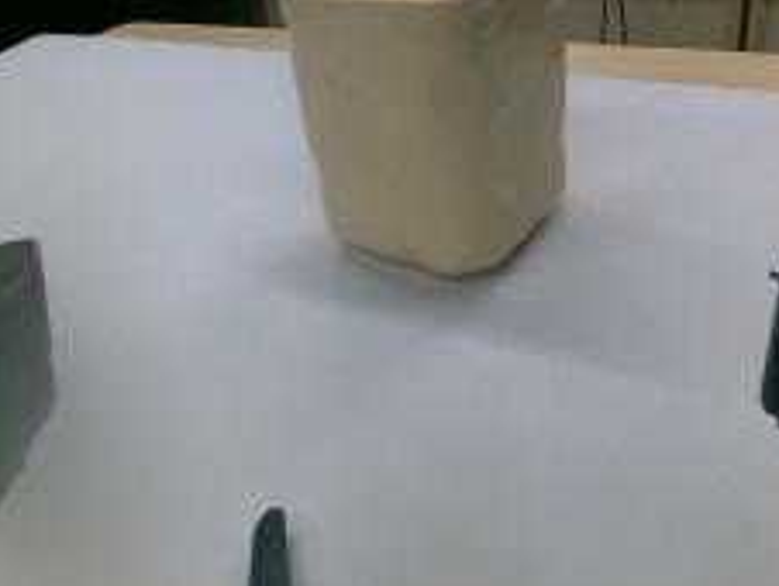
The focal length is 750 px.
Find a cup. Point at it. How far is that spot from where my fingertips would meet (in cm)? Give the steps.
Where the fingertips would meet: pixel (395, 259), depth ~ 11.2 cm
Cup: pixel (432, 115), depth ~ 24.0 cm
Forward = object depth - fingertip depth = 24.0 - 11.2 = 12.8 cm
Right of the fingertips ~ 2.2 cm
Down from the fingertips ~ -3.8 cm
Total distance = sqrt(forward**2 + right**2 + down**2) = sqrt(12.8**2 + 2.2**2 + (-3.8)**2) = 13.5 cm
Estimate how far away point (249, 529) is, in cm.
20.3
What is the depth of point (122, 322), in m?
0.295
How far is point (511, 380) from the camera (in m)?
0.232
